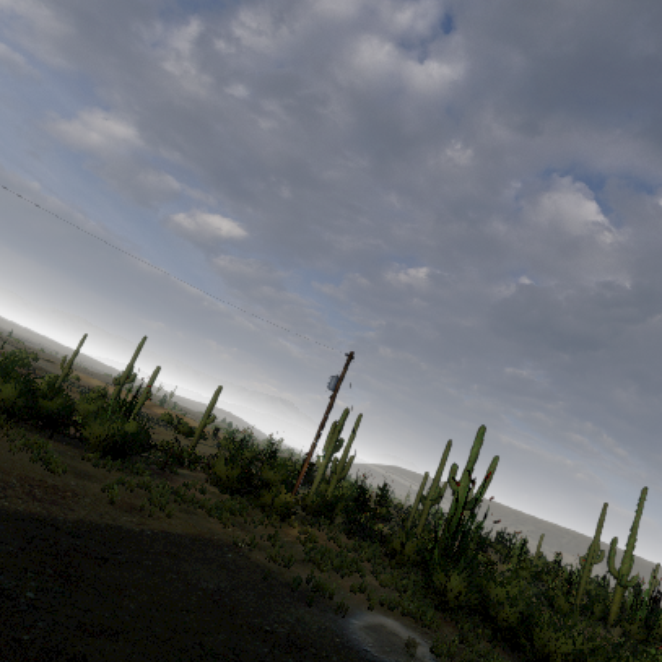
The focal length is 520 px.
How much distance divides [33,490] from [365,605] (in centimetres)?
900

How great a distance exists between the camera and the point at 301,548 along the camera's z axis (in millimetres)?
19085

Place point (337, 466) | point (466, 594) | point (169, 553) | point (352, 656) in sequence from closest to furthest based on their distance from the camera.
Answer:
point (352, 656) → point (169, 553) → point (466, 594) → point (337, 466)

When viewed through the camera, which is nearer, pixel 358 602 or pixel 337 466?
pixel 358 602

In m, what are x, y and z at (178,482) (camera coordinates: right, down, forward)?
(-6.17, 6.27, 21.90)

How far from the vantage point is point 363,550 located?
22.9 meters

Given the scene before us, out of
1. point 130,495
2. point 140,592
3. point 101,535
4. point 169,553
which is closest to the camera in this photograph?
point 140,592

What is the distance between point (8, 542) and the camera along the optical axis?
28.0ft

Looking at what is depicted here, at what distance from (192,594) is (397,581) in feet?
39.5

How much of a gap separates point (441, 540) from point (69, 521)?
59.6 feet

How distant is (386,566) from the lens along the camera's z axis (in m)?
21.6

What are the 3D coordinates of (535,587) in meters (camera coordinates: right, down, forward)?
(16.96, 21.21, 41.37)

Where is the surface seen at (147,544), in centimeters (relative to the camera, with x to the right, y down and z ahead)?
(-402, 476, 1188)

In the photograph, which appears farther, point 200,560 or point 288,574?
point 288,574

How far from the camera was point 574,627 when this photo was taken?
13725 mm

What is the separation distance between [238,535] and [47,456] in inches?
230

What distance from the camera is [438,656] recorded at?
12.1 metres

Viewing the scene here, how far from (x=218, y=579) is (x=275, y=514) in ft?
35.1

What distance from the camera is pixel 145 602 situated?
8.45m

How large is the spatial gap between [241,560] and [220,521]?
4215mm

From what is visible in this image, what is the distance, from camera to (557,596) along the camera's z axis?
3230 cm

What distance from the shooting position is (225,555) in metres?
13.9

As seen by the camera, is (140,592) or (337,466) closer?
(140,592)
